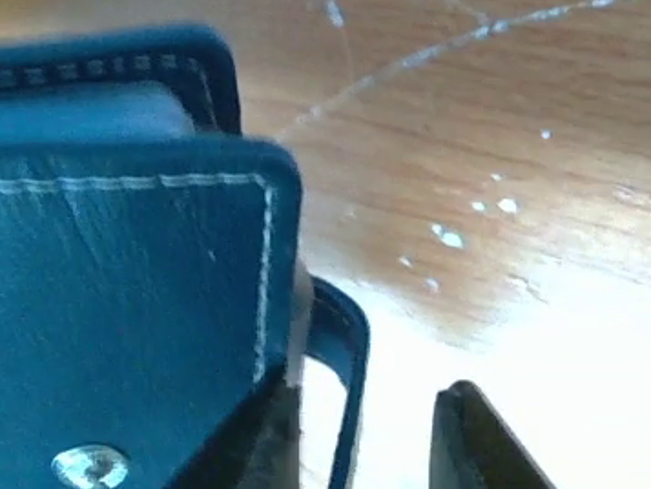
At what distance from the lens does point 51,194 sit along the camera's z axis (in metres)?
0.07

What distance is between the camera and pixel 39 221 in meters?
0.07

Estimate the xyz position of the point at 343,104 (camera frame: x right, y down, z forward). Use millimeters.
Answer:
(4, -32, 162)

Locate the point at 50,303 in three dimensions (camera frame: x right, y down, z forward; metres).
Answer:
(-0.030, 0.006, 0.080)

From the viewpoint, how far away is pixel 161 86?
0.255 ft

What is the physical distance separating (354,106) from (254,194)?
0.09 metres

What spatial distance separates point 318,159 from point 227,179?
97 mm

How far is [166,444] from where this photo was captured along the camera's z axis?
0.318ft

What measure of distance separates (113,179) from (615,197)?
103 mm

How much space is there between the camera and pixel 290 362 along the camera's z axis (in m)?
0.09

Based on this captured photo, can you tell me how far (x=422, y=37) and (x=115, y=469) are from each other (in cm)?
10.1

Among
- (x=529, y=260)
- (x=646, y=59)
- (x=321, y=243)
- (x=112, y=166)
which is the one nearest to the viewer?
(x=112, y=166)

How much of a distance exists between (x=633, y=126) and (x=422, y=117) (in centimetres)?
4.4

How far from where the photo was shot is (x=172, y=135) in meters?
0.07

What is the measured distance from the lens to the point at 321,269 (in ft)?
0.58

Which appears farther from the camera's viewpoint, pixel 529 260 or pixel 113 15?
pixel 113 15

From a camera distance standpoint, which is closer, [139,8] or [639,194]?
[639,194]

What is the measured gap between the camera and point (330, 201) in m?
0.17

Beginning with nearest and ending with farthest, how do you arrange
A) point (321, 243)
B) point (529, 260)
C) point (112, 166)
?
point (112, 166) < point (529, 260) < point (321, 243)

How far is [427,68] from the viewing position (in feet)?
0.49

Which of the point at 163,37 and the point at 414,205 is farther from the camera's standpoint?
the point at 414,205

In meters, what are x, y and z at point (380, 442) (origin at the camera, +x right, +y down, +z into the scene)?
(0.014, 0.049, 0.183)
